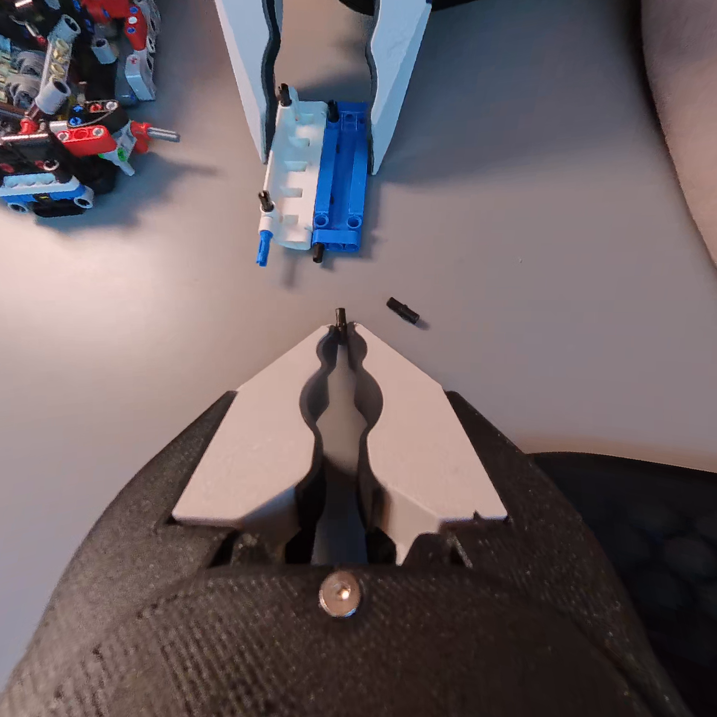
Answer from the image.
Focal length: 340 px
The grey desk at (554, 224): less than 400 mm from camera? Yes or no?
yes

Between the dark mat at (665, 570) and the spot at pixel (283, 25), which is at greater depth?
the spot at pixel (283, 25)

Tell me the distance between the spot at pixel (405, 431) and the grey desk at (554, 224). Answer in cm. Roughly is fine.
15 cm

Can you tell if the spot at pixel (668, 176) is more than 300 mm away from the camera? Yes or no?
no

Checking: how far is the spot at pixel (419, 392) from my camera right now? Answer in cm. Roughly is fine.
10 cm

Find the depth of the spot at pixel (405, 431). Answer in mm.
84 mm

